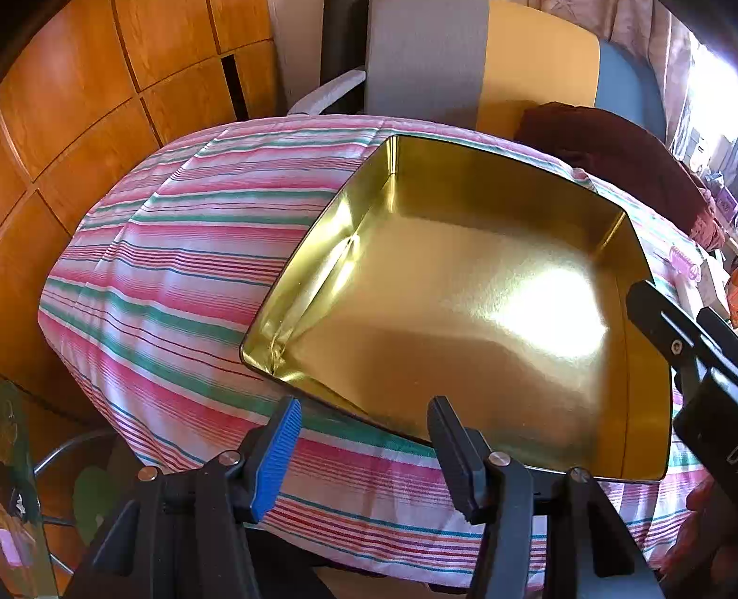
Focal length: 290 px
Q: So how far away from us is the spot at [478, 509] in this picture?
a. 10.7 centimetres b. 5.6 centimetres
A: b
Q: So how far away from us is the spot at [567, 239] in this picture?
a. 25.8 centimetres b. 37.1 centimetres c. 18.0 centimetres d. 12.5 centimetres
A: a
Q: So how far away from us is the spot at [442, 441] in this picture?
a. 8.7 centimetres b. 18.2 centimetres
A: a
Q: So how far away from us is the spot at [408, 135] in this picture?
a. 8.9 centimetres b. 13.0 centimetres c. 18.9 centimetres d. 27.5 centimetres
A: d
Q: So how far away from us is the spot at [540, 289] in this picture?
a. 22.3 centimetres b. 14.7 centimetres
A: a
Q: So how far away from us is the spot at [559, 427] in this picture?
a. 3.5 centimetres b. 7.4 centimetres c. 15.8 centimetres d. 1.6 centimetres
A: c
